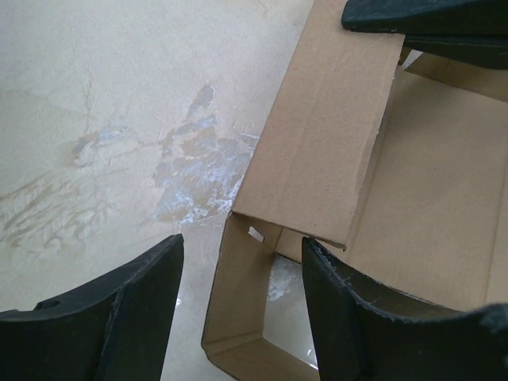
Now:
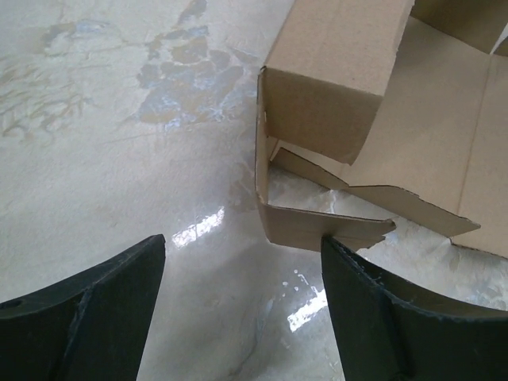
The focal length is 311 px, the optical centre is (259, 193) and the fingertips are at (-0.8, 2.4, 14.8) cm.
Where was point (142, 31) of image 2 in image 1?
[155, 130]
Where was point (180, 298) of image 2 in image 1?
out of view
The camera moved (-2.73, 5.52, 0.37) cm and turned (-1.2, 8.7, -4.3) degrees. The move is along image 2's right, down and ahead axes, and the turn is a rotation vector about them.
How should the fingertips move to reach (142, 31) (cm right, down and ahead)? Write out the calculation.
Match in image 1: (155, 130)
Lens distortion: small
With the camera's turn undone = (155, 130) rotated by (1.2, -8.7, 4.3) degrees = (104, 109)
Parallax in y = 109 - 31 = 78 px
Pixels from centre = 109 - 193 = -84 px
Depth = (focal length * move down - pixels from centre * move ahead) / parallax = (311 * 5.52 - (-84) * 0.37) / 78 = (1716.72 - (-31.08)) / 78 = 1747.8 / 78 = 22.4 cm
Right of the camera ~ -8.5 cm
Down from the camera ~ -11.8 cm
Offset = (right, down, depth) - fingertips = (-8.5, -11.8, 22.4) - (-0.8, 2.4, 14.8) = (-7.7, -14.2, 7.6) cm
Would closing now pinch that exact spot? no
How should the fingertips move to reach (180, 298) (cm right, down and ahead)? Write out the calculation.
Match in image 1: out of view, so can't triangulate
Depth by eye ~ 17.4 cm
Right of the camera = (x - centre x) * depth / focal length = (180 - 259) * 17.4 / 311 = -4.4 cm
Down from the camera = (y - centre y) * depth / focal length = (298 - 193) * 17.4 / 311 = 5.9 cm
Offset = (right, down, depth) - fingertips = (-4.4, 5.9, 17.4) - (-0.8, 2.4, 14.8) = (-3.6, 3.5, 2.6) cm
Would closing now pinch that exact spot? no
